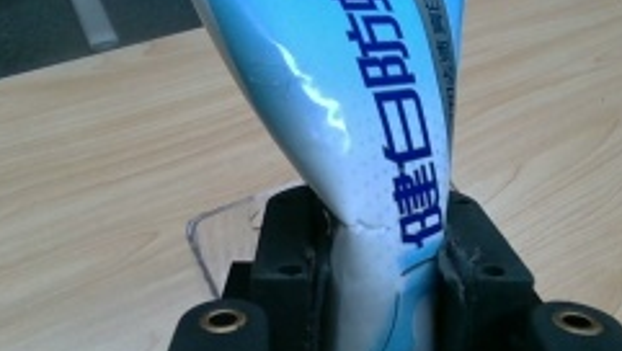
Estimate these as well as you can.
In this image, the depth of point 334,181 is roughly 82 millimetres.
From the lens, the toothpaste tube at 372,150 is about 83 millimetres away.
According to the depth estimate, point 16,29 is 1410 millimetres from the camera.
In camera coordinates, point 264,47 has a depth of 80 millimetres.
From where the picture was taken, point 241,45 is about 81 millimetres away.
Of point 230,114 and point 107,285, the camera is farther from point 230,114.
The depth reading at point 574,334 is 68 millimetres.
